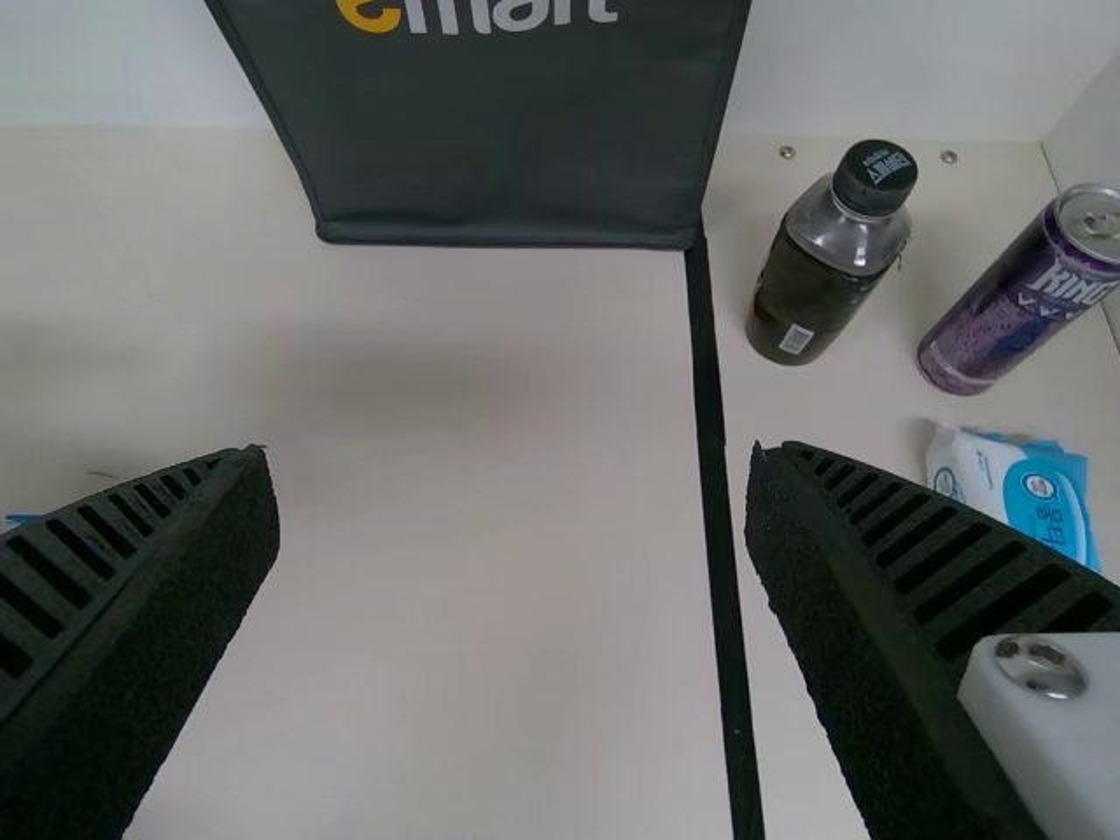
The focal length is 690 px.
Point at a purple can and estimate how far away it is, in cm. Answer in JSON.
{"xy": [1024, 298], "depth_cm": 39.8}
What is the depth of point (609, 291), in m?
0.53
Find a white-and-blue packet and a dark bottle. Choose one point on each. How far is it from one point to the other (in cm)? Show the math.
White-and-blue packet: at (1015, 492), depth ≈ 40.3 cm
Dark bottle: at (832, 263), depth ≈ 39.9 cm
Offset in the image plane ≈ 17.4 cm
Depth offset = 40.3 - 39.9 = 0.4 cm
Total distance = √(offset in the image plane² + depth offset²) = √(17.4² + 0.4²) = 17.4 cm
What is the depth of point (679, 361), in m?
0.50
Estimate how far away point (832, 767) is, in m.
0.39
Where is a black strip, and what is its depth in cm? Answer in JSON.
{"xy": [716, 475], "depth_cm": 46.5}
